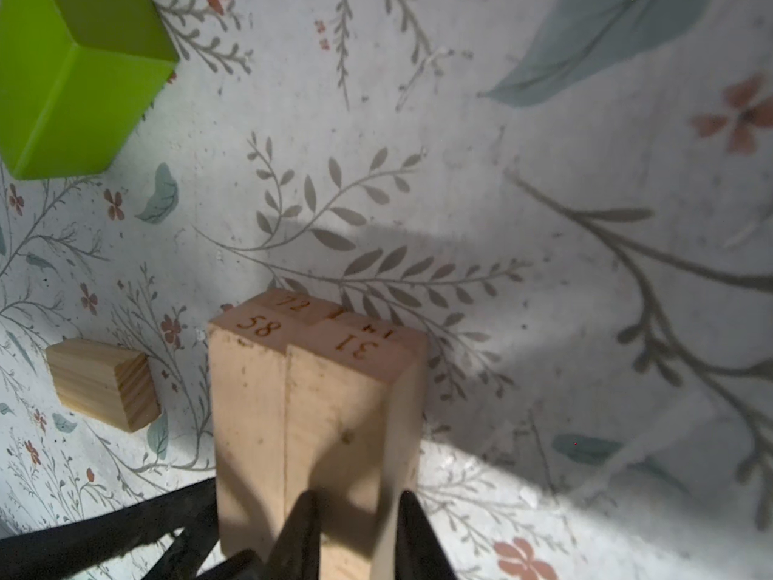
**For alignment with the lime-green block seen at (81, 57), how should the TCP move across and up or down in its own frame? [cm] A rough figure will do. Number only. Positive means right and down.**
[-7, -9]

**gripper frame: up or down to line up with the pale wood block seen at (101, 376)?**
down

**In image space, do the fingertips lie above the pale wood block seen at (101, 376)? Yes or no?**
No

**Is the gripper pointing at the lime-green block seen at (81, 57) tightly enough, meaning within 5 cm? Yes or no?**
No

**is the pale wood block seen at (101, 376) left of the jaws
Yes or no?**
Yes

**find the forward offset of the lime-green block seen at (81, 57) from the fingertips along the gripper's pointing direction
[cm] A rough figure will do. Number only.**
5

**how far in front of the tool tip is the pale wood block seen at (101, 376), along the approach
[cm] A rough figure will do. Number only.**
7

